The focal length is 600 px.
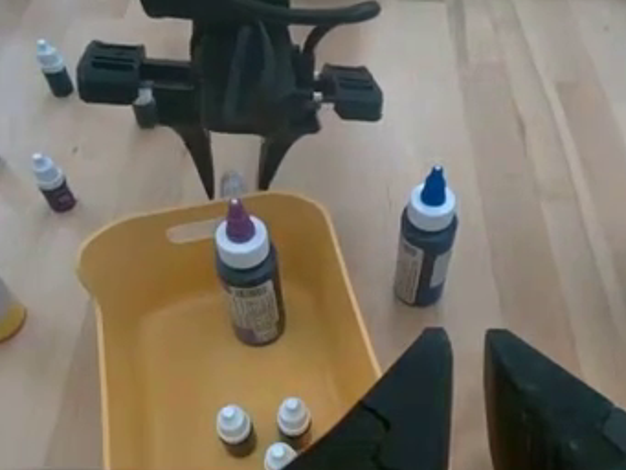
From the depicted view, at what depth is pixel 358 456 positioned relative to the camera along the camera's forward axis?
62 mm

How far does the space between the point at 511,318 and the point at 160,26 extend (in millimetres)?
450

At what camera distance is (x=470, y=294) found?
416 mm

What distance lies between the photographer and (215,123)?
33.8 cm

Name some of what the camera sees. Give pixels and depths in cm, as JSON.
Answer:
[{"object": "purple-capped bottle", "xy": [252, 281], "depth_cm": 34.2}, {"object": "blue bottle", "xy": [426, 237], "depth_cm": 35.4}]

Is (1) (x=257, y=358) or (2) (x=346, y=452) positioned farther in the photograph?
(1) (x=257, y=358)

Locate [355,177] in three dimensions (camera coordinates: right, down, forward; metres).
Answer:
(0.036, -0.047, 0.492)

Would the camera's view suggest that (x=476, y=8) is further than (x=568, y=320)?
Yes

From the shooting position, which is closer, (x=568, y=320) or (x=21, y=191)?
(x=568, y=320)

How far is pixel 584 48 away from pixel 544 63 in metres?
0.056

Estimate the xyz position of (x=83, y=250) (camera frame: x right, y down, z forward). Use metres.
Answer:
(-0.125, 0.009, 0.352)

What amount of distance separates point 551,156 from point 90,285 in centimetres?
37.4

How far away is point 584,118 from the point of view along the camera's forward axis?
531 millimetres

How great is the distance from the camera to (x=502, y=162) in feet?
1.633

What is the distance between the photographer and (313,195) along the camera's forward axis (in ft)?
1.574

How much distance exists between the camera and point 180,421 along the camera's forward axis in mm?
365

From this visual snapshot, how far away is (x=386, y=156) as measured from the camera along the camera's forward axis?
506mm

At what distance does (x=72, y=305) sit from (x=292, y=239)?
15.8 centimetres
